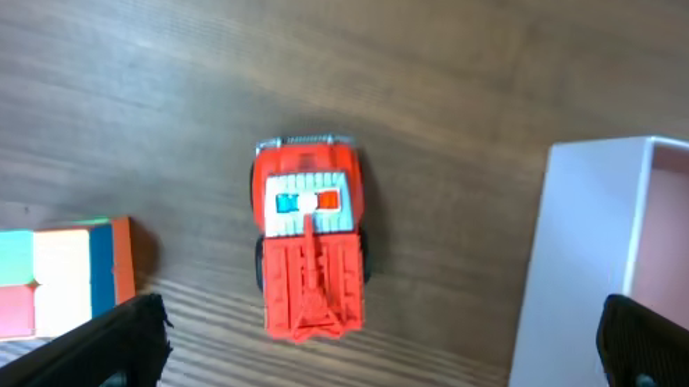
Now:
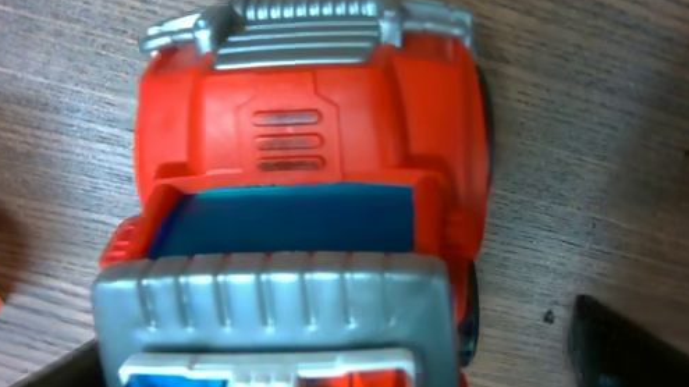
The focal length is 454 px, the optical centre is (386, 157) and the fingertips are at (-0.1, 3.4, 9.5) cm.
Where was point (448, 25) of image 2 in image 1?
[346, 142]
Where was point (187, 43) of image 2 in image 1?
[272, 145]
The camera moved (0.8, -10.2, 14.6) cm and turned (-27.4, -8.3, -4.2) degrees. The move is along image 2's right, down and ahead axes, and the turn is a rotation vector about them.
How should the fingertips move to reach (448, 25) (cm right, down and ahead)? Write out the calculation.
Match in image 1: (346, 142)
Lens distortion: small
With the camera's turn undone = (346, 142) rotated by (27.4, 8.3, 4.2) degrees = (422, -98)
Shift in y = -98 - 25 = -123 px
Pixels from centre = -98 - 157 = -255 px
Depth = (focal length * move down - pixels from centre * move ahead) / shift = (454 * (-10.2) - (-255) * 14.6) / (-123) = (-4630.8 - (-3723)) / (-123) = -907.8 / (-123) = 7.4 cm
Right of the camera = (x - centre x) * depth / focal length = (448 - 386) * 7.4 / 454 = 1.0 cm
Down from the camera = (y - centre y) * depth / focal length = (25 - 157) * 7.4 / 454 = -2.2 cm
Offset = (right, down, depth) - fingertips = (1.0, -2.2, 7.4) - (-0.1, 3.4, 9.5) = (1.1, -5.6, -2.1) cm
Between the fingers? no
